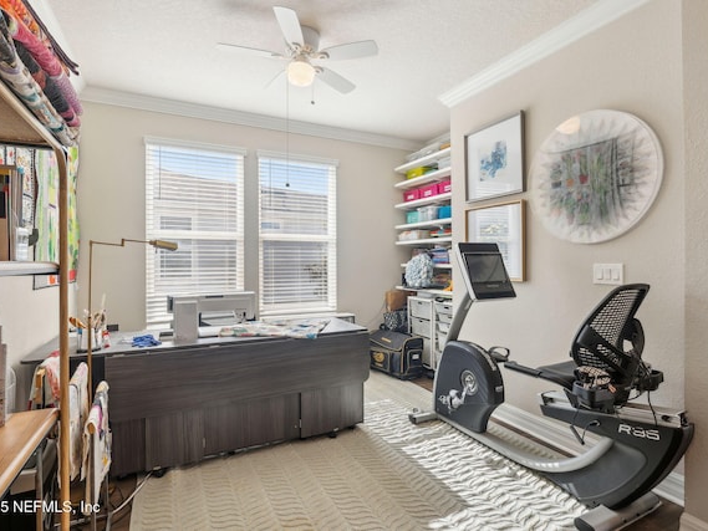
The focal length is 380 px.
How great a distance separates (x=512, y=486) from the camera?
6.80 ft

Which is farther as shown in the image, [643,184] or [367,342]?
[367,342]

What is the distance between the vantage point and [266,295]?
416cm

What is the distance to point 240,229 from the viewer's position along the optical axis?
4.02 metres

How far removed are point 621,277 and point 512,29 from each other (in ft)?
5.63

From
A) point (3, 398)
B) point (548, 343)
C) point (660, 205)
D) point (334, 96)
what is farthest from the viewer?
point (334, 96)

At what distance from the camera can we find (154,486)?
2089 millimetres

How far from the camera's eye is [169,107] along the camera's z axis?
3.65 m

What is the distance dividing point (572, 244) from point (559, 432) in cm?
124

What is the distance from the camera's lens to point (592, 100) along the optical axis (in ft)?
7.58

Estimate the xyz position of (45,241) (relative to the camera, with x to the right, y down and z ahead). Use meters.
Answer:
(-1.74, -0.13, 2.18)

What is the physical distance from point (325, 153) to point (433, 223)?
1486mm

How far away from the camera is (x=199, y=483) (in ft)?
6.97

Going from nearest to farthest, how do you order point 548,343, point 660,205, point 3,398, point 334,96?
point 3,398 → point 660,205 → point 548,343 → point 334,96

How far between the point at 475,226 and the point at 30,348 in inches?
122

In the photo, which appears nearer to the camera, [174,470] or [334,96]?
[174,470]

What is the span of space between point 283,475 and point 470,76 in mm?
3189

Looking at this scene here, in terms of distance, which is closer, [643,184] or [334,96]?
[643,184]

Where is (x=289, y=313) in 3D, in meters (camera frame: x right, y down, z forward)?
(-0.71, 0.54, 4.24)

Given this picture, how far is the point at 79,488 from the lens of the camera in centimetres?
210

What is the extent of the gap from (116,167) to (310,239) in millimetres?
1972

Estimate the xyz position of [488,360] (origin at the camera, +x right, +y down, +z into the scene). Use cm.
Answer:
(84, 59, 236)

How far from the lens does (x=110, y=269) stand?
3.49 metres
